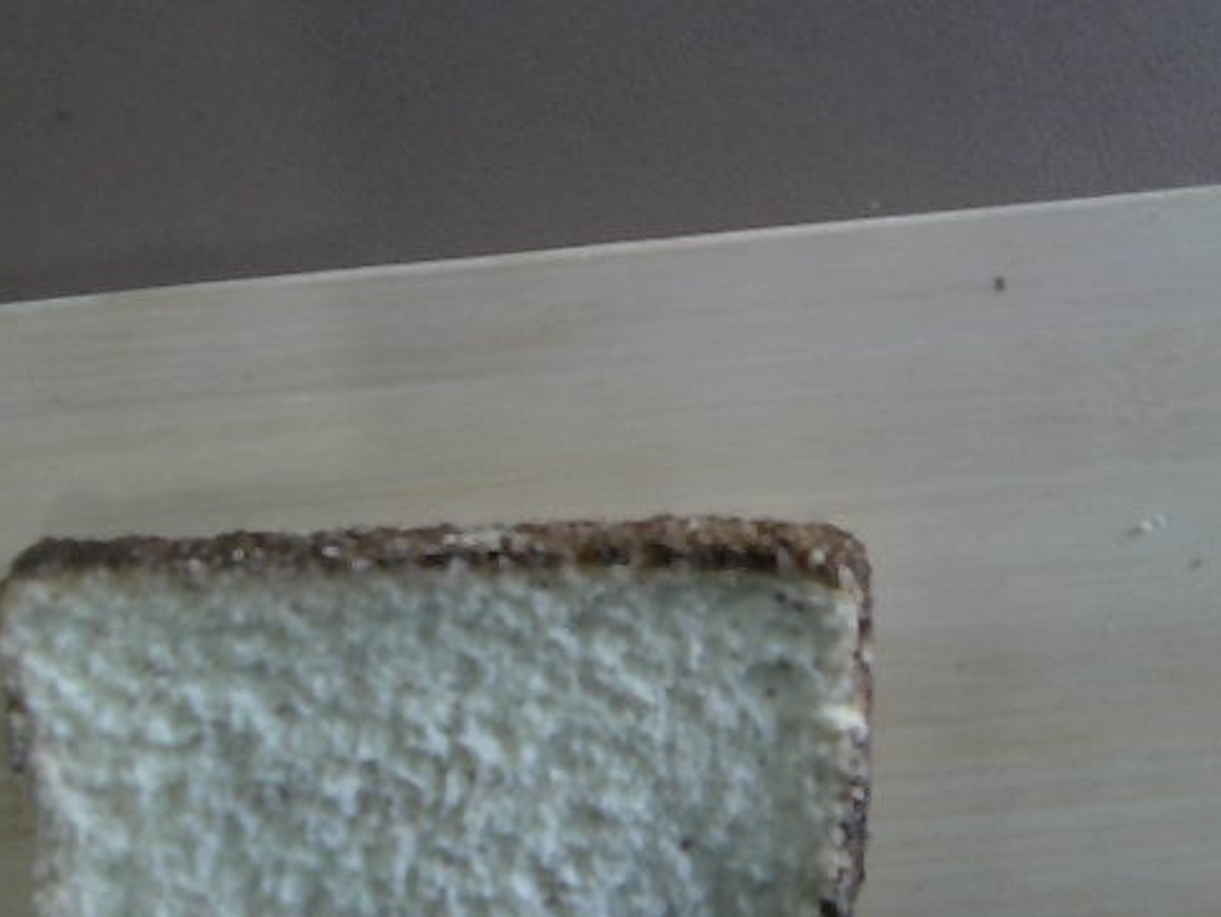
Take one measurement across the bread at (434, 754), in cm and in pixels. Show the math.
True size ~ 9.2 cm
Edge pixels: (16, 754), (867, 754)
Size in pixels = 867 - 16 = 851 px
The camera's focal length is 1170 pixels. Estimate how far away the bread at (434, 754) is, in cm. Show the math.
Depth = focal length * true size / size in pixels = 1170 * 9.2 / 851 = 12.6 cm
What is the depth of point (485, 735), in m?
0.13
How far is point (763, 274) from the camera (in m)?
0.16
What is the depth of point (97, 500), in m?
0.16
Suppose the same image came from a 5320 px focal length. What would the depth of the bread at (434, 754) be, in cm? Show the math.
Depth = focal length * true size / size in pixels = 5320 * 9.2 / 851 = 57.5 cm
